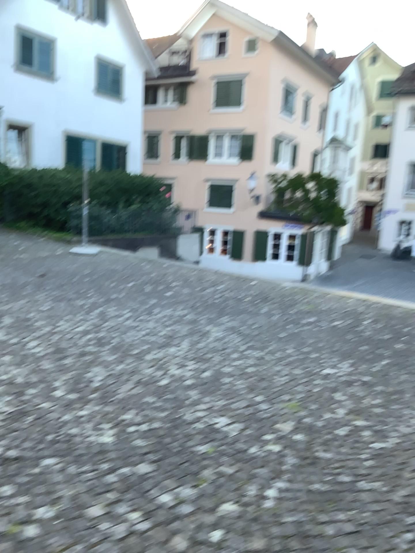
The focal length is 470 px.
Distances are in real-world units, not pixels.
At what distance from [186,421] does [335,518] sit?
1.09 metres

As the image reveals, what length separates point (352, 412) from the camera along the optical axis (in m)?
3.35

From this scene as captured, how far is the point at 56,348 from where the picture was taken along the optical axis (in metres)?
4.08

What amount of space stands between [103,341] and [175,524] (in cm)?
266

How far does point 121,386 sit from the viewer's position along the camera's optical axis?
132 inches

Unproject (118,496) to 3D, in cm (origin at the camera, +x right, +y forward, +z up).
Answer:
(-39, 206, -100)

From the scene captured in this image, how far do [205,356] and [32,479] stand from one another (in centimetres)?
232

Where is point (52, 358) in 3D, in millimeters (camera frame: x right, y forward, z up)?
(-1264, 3799, -720)

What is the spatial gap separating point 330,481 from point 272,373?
1651 mm

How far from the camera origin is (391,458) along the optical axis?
2.72m

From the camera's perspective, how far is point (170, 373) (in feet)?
12.3

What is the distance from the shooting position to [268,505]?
2123 millimetres

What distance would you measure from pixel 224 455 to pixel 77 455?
0.77 m

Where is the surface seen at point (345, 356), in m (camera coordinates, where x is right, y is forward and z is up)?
(1.45, 4.84, -0.89)

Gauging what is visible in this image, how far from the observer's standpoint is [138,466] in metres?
2.32

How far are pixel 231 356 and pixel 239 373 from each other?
471 millimetres

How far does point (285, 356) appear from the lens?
4.58m

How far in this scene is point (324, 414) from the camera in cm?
325
